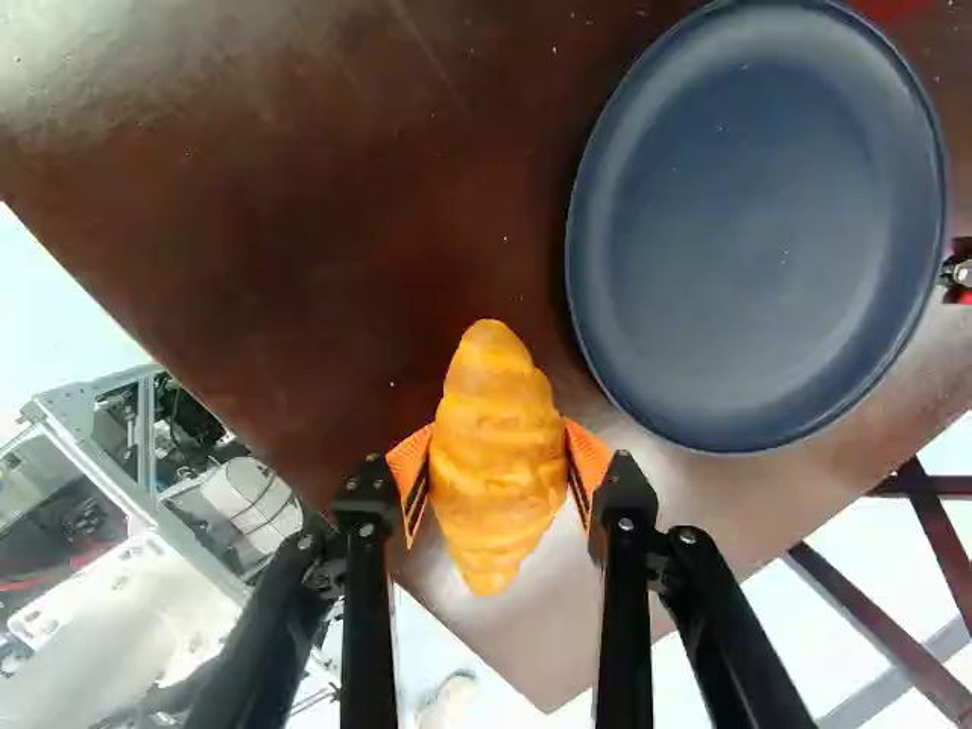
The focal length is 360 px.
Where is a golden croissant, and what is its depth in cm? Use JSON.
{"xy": [497, 456], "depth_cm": 15.1}
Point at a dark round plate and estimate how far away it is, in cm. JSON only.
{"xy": [757, 219], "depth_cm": 22.1}
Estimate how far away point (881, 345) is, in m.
0.243
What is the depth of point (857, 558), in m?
1.273
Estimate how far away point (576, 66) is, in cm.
18.7
